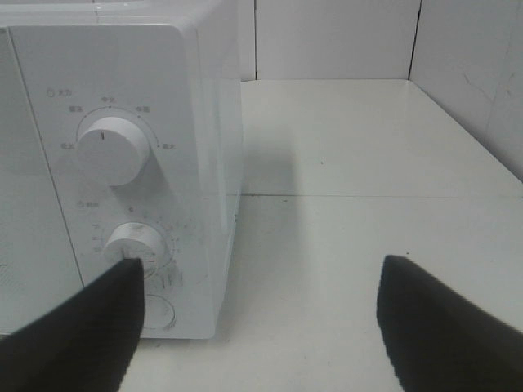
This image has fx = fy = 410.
The span of the round button at <113, 149> from edge to edge is 40mm.
From where the picture was taken, the round button at <113, 149> is about 230mm away.
